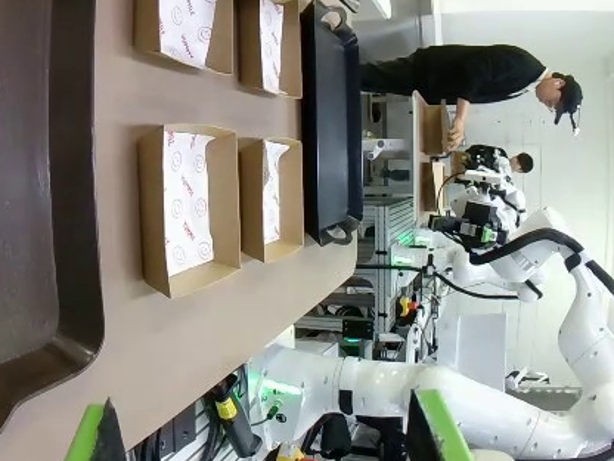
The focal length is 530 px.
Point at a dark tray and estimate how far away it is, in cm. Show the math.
Position in the image: (332, 127)
Edges: (327, 7), (335, 242)
Size in the image = √((335 - 327)² + (242 - 7)²) = 235 px
Physical size ≈ 41.8 cm
Distance from the camera = focal length × physical size / size in the image = 530 × 41.8 / 235 = 94.3 cm
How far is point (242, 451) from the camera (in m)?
0.88
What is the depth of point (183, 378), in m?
0.50
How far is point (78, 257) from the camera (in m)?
0.34
